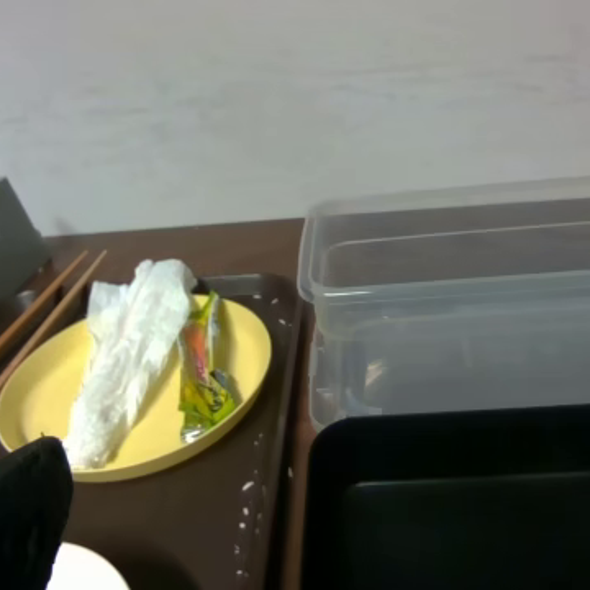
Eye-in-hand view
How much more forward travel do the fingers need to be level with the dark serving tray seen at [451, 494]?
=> about 5.5 in
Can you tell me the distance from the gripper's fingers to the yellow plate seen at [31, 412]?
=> about 13.1 in
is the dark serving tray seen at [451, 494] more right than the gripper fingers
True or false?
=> true
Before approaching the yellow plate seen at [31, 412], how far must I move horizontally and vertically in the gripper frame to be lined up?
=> left by 7.9 in, then down by 5.9 in
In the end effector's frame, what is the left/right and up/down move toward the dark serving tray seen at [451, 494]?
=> right by 2.6 in, then down by 5.6 in
